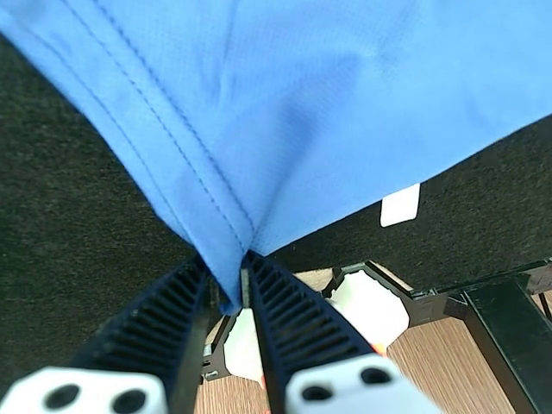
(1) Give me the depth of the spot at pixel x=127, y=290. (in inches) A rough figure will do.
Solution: ~8 in
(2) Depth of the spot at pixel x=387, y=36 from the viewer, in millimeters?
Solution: ~127 mm
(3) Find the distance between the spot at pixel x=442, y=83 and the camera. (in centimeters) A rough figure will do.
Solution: ~14 cm
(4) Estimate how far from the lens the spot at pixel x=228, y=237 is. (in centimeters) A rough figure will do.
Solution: ~13 cm
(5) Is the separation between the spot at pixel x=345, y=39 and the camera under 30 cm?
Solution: yes
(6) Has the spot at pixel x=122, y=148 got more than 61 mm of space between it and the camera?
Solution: yes
